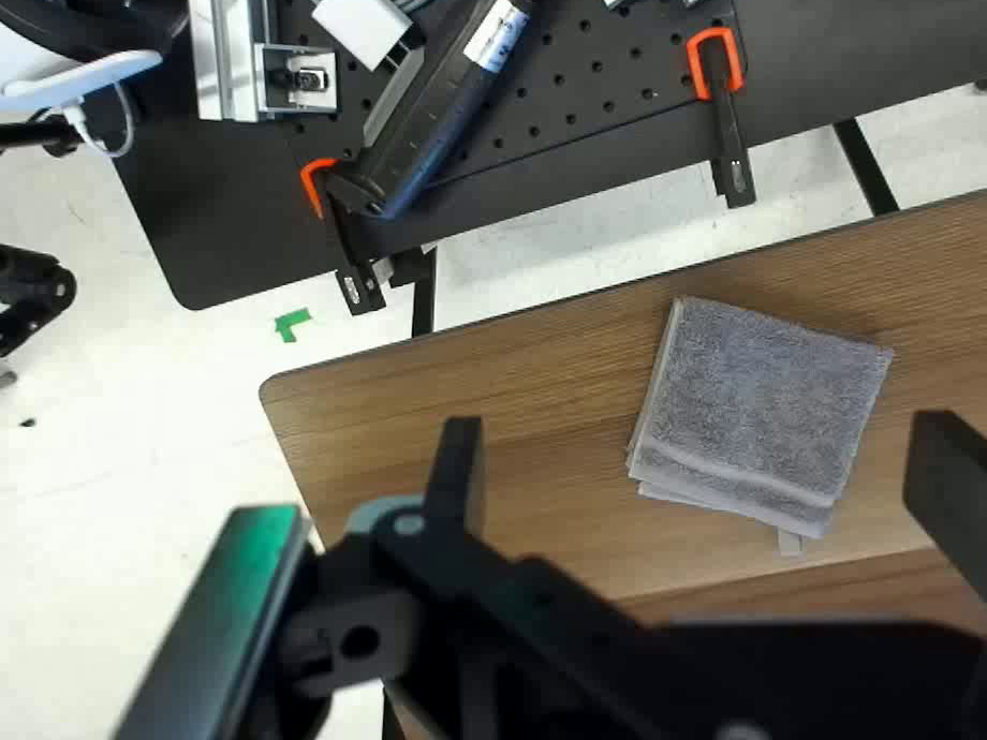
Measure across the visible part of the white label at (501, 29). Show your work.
Real size ≈ 3.9 cm
Edge pixels: (478, 63), (516, 9)
Size in the image = √((516 − 478)² + (63 − 9)²) = 66 px
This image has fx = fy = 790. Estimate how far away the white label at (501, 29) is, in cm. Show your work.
Depth = focal length × real size / size in the image = 790 × 3.9 / 66 = 46.7 cm
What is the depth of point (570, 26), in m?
0.51
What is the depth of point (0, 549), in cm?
180.0
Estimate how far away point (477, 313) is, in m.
1.43
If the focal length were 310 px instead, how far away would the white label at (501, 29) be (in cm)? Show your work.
Depth = focal length × real size / size in the image = 310 × 3.9 / 66 = 18.3 cm
